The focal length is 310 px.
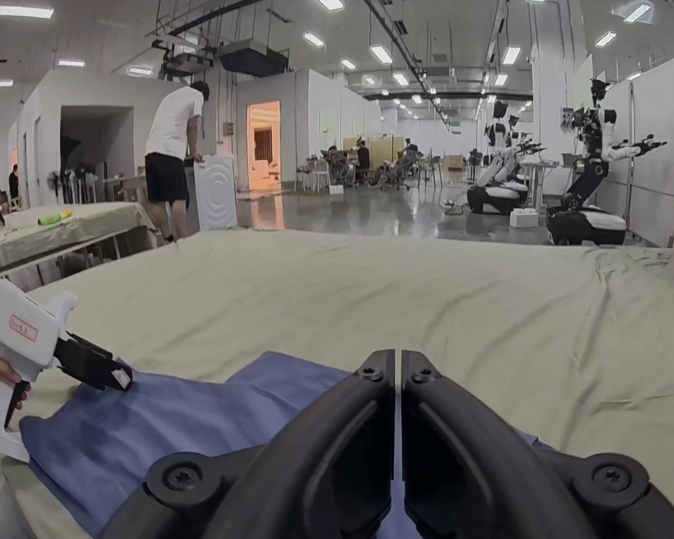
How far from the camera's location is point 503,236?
8.914 ft

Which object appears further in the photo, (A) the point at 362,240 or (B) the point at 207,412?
(A) the point at 362,240

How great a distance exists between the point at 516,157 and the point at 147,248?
411.2 centimetres

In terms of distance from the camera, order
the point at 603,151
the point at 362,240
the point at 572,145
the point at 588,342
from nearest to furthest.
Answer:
the point at 588,342
the point at 362,240
the point at 603,151
the point at 572,145

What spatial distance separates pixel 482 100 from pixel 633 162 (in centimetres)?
569.9

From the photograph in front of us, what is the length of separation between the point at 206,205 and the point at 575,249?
115.31 inches

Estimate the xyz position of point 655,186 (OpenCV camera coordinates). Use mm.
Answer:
(2909, -677, 1654)

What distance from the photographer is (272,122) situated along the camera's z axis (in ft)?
25.160

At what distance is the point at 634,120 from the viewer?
72.33 inches

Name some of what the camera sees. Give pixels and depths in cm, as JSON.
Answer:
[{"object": "white appliance", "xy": [217, 192], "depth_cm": 289.5}]

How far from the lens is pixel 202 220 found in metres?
2.777

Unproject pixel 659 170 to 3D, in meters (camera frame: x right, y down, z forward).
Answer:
(2.875, -0.809, 1.549)

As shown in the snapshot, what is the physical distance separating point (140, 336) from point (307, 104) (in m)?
7.719

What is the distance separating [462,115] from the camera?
6894 mm

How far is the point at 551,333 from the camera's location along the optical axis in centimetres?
40.7

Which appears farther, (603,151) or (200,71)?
(200,71)

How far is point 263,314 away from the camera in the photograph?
567 millimetres

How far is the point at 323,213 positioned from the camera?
14.656 feet
